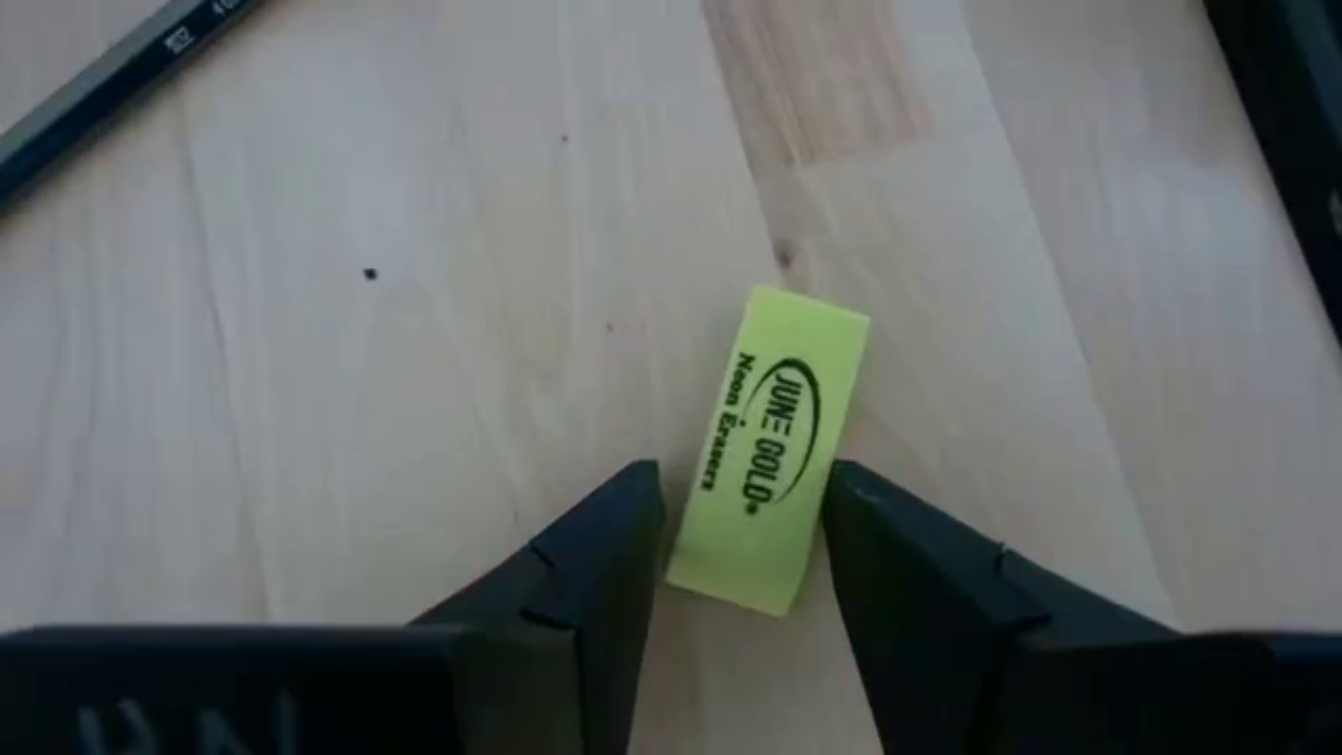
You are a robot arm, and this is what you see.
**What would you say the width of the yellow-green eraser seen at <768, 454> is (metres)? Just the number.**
0.020

